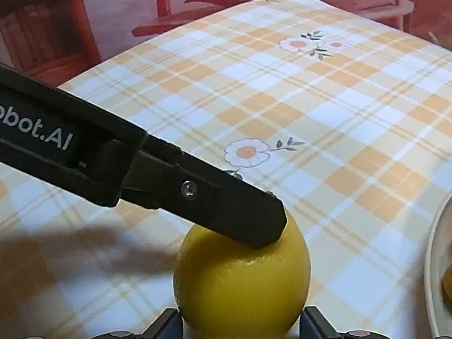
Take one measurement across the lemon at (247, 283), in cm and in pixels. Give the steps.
Real size ~ 4.7 cm
Opposite edges: (174, 294), (310, 274)
Apparent size = sqrt((310 - 174)**2 + (294 - 274)**2) = 137 px
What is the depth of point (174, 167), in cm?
10.5
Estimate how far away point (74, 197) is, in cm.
25.3
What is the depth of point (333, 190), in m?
0.23
